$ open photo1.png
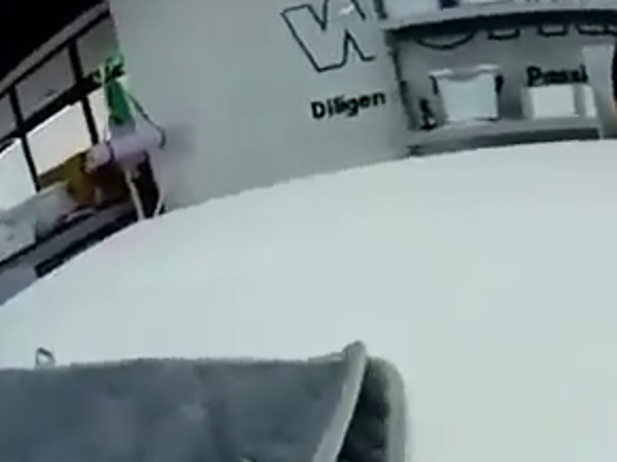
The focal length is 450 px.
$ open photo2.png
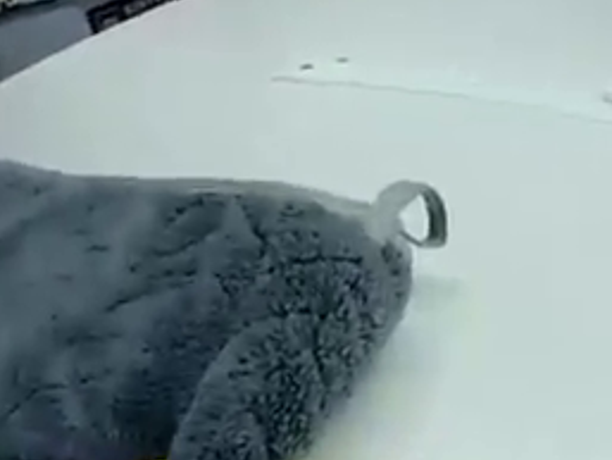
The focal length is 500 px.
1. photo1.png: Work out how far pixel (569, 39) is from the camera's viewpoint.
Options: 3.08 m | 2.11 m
2.11 m
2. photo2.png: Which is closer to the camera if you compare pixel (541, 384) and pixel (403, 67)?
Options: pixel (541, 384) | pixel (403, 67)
pixel (541, 384)
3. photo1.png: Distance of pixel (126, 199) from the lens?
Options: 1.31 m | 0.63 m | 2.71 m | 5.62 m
2.71 m
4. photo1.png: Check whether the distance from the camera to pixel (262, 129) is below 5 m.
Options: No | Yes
Yes
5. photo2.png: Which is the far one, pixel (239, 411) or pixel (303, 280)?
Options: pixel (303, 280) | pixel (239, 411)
pixel (303, 280)
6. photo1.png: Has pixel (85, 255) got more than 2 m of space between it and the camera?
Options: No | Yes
No
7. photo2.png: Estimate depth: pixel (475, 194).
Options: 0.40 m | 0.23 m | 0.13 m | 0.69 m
0.23 m
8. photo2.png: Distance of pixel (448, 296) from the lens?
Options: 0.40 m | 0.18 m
0.18 m
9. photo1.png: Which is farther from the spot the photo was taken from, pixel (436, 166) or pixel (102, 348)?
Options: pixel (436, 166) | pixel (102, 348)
pixel (436, 166)
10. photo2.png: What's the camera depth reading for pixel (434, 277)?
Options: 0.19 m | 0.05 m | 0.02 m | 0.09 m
0.19 m
